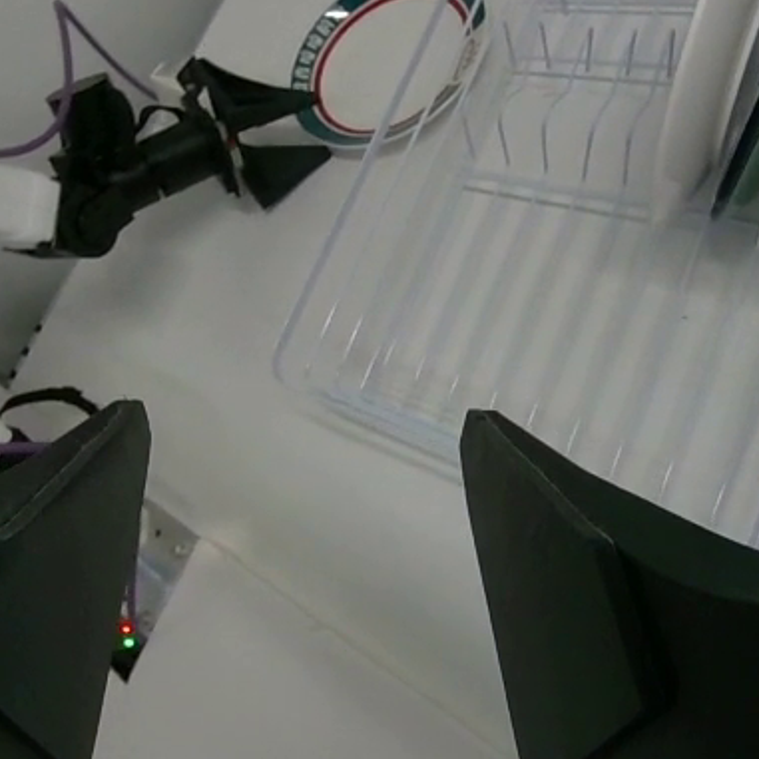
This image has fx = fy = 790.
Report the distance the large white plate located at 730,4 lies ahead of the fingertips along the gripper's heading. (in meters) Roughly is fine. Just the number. 0.26
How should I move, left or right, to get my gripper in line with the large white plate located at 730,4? right
